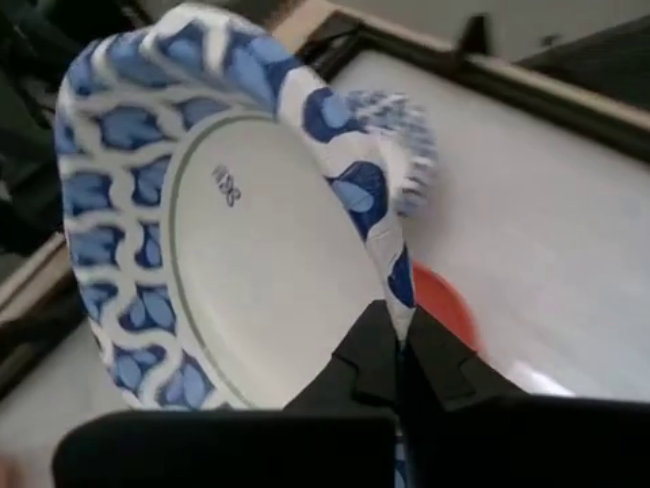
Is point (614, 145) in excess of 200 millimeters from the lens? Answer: Yes
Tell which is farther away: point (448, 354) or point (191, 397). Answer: point (191, 397)
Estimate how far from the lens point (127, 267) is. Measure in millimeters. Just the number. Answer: 191
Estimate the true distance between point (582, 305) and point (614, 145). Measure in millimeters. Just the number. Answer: 157
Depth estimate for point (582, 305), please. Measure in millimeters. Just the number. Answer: 341
